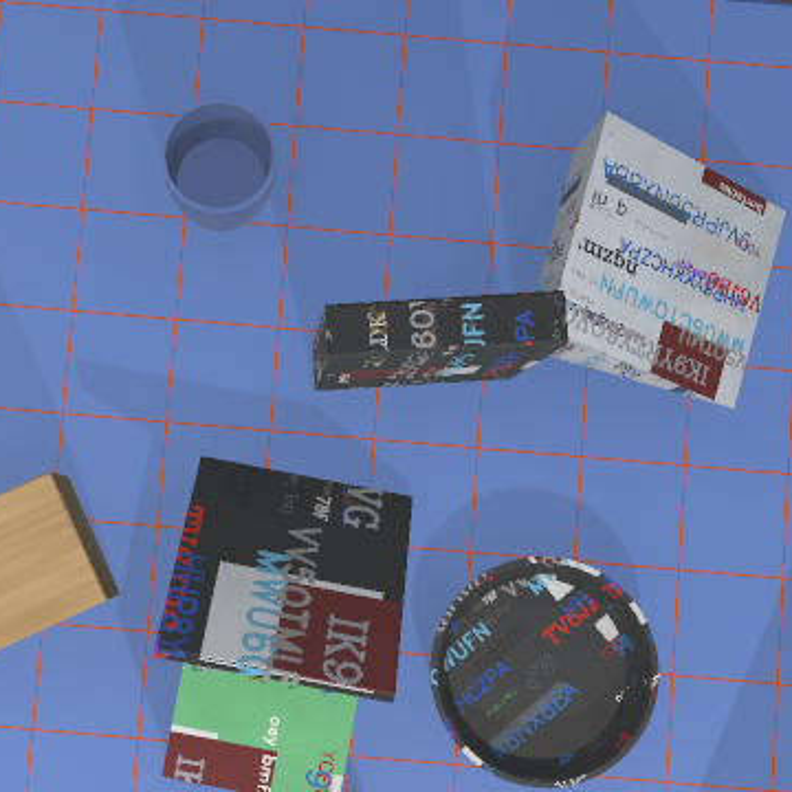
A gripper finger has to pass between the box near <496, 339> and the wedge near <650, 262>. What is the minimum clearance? 4 mm
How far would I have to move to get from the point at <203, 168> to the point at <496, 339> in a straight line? 127 mm
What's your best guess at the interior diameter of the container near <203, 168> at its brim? 30 mm
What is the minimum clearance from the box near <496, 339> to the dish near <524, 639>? 53 mm
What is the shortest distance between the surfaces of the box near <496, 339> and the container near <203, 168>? 40 mm
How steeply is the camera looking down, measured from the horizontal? 83°
